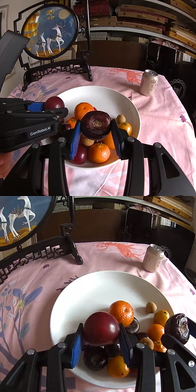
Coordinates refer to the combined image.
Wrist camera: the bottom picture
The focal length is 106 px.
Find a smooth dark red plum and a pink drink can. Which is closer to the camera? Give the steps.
Smooth dark red plum: pixel (101, 328), depth ~ 9.7 cm
Pink drink can: pixel (153, 258), depth ~ 29.5 cm
Depths: 9.7 < 29.5
Closer: smooth dark red plum
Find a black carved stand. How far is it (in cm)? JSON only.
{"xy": [31, 258], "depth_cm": 29.0}
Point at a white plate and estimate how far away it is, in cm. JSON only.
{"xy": [83, 296], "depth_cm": 23.7}
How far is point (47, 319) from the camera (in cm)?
20.2
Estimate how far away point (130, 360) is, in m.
0.068
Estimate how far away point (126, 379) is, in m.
0.126
